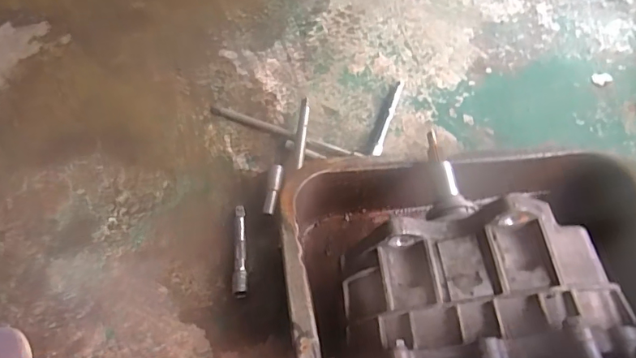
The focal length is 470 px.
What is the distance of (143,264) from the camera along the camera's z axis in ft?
1.942

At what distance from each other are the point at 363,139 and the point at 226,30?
33.5 centimetres

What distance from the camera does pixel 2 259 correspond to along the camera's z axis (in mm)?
575

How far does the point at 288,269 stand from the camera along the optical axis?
1.624 feet

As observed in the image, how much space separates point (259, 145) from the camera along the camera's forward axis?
2.352ft

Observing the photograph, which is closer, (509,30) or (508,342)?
(508,342)

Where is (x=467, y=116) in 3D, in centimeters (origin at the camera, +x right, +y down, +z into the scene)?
(23.1, -9.7, 77.4)

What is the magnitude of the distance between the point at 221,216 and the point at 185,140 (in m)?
0.146

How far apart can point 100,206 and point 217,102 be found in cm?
24.3

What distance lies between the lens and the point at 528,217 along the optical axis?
1.412 feet

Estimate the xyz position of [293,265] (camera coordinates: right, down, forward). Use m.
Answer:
(-0.028, 0.090, 0.496)

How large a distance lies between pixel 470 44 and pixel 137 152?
0.595m

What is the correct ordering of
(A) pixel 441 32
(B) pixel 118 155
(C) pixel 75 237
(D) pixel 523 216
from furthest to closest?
1. (A) pixel 441 32
2. (B) pixel 118 155
3. (C) pixel 75 237
4. (D) pixel 523 216

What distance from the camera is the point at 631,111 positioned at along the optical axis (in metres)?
0.801

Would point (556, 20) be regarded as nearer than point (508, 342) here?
No

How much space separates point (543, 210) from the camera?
17.21 inches

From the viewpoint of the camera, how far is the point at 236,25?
85.9 centimetres

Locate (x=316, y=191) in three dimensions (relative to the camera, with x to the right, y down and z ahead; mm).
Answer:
(-4, 16, 589)

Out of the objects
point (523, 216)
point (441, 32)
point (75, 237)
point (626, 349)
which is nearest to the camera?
point (626, 349)

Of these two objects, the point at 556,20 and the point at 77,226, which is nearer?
the point at 77,226

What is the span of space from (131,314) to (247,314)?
0.463 ft

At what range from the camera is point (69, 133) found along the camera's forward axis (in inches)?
27.73

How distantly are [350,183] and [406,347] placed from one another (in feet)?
0.787
